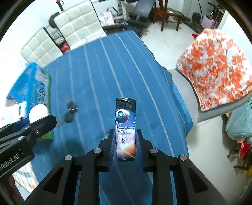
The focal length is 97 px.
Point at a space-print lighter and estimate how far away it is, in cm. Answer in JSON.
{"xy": [125, 131], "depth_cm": 11.0}
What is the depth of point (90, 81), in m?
0.254
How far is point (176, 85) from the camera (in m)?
0.524
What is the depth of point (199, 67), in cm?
38.8
